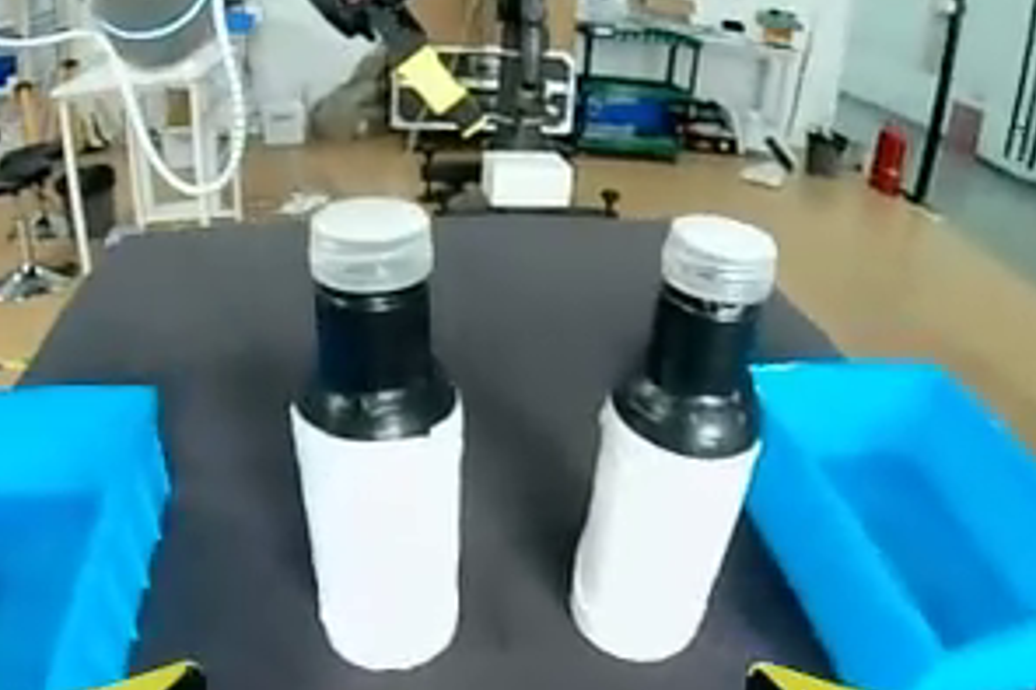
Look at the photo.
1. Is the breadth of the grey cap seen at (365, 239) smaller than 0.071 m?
yes
